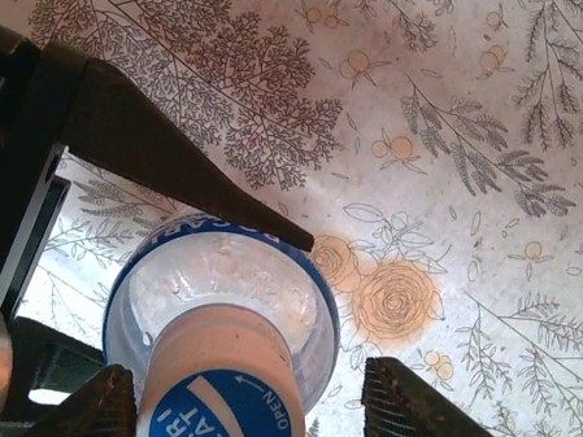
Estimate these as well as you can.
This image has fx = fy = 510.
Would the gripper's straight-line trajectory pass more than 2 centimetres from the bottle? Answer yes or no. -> no
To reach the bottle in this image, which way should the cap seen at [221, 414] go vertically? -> up
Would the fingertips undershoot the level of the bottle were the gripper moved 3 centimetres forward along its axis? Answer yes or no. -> no
